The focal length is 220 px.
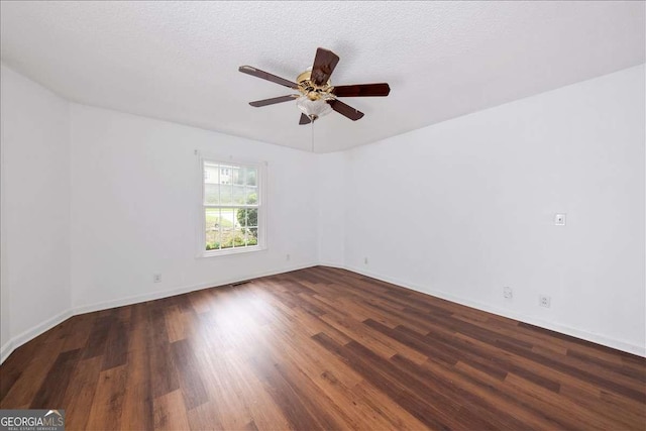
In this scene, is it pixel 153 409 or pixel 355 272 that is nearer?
pixel 153 409

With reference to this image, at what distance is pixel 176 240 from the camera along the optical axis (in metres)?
3.26

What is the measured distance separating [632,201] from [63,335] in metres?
5.39

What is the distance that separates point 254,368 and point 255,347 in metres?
0.28

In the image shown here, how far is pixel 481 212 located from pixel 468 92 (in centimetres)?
143

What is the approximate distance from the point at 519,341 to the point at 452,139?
2422 millimetres

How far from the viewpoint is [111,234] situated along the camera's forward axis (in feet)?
9.23

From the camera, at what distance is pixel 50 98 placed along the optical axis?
2.35m

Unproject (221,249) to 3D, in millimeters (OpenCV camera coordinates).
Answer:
(-1692, 572, 3752)

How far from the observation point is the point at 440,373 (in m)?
1.72

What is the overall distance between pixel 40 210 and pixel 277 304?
2.62 meters

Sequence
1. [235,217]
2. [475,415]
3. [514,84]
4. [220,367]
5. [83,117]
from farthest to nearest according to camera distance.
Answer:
[235,217] > [83,117] > [514,84] > [220,367] > [475,415]

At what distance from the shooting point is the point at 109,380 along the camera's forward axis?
5.33 feet

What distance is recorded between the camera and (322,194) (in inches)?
193

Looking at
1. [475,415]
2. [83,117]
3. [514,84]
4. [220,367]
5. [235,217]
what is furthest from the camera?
[235,217]

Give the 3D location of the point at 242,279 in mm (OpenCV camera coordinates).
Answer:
(-1396, 1106, 3914)

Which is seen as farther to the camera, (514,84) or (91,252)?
(91,252)

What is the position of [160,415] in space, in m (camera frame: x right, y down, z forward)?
(-0.97, 1.20, 1.35)

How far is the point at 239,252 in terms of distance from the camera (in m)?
3.86

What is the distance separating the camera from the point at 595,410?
1.41 m

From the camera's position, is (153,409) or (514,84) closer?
(153,409)

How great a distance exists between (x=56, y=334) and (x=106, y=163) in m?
1.90

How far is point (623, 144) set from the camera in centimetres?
199
